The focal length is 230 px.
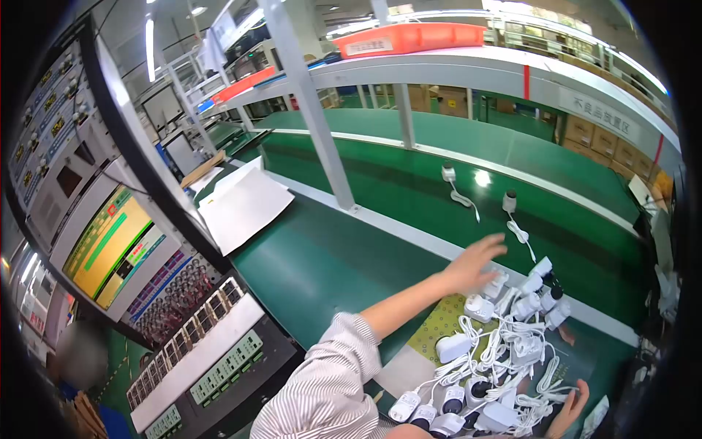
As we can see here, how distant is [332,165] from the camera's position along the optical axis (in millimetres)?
654

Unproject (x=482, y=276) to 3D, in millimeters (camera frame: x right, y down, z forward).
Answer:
(310, 130, 431)

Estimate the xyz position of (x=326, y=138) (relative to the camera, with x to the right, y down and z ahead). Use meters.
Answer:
(-0.055, -0.222, 0.587)

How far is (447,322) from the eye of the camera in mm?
430

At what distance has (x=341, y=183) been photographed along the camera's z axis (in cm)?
70.2

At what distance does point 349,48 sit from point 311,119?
0.215 metres

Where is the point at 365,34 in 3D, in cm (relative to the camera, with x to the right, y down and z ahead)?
(3.8, -37.3, 33.7)

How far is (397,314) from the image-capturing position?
15.26 inches

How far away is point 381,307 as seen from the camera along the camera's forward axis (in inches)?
15.70

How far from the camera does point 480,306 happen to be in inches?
15.29

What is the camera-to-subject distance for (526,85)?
200mm

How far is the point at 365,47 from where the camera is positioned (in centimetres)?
38.0

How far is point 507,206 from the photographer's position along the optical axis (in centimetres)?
59.7
